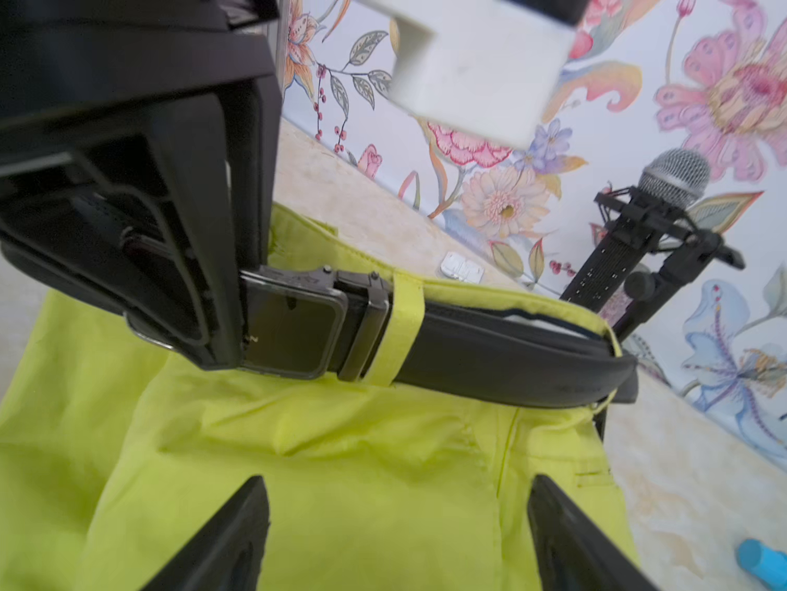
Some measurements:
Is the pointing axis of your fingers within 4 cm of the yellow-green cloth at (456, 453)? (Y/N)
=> N
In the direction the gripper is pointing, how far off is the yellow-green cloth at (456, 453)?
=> 3.2 in
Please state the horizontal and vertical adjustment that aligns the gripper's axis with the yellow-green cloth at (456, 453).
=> 1.3 in right, then 2.9 in down
